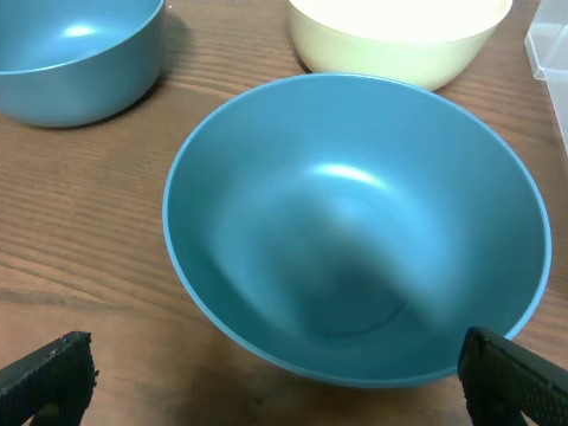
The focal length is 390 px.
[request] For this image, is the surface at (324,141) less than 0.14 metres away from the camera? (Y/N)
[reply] N
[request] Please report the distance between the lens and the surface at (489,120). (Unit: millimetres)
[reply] 293 millimetres
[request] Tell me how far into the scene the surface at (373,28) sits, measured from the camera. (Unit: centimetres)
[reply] 36.0 centimetres
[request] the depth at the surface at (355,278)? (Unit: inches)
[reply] 8.4 inches
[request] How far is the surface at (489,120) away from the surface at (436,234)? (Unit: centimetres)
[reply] 13.0 centimetres
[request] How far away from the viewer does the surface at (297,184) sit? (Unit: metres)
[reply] 0.245 metres
